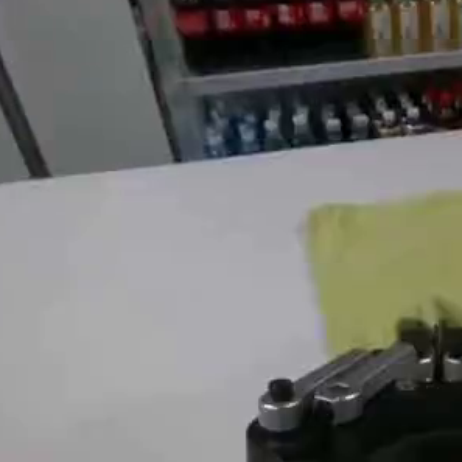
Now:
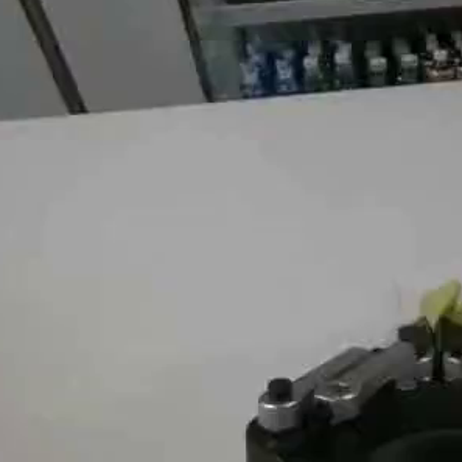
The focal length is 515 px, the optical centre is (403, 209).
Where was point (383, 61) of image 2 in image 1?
[337, 122]
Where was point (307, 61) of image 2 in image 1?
[268, 123]
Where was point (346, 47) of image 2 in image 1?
[303, 110]
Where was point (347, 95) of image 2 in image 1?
[306, 151]
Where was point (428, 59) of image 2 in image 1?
[378, 119]
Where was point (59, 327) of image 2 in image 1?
[89, 323]
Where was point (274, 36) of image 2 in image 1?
[237, 103]
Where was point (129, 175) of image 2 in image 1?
[128, 217]
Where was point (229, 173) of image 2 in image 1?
[210, 212]
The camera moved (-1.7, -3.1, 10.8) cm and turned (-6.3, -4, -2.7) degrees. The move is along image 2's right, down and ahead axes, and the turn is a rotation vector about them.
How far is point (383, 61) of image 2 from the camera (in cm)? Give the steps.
In image 1: (337, 122)
Lens distortion: small
With the camera's turn undone = (337, 122) rotated by (6.3, 4, 2.7) degrees = (378, 61)
Parallax in x = 378 - 383 = -5 px, too small to triangulate
Depth by eye ~ 120.5 cm
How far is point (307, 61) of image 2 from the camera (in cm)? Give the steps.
In image 1: (268, 123)
Lens distortion: small
With the camera's turn undone = (268, 123) rotated by (6.3, 4, 2.7) degrees = (308, 60)
Parallax in x = 308 - 307 = 1 px, too small to triangulate
Depth by eye ~ 117.9 cm
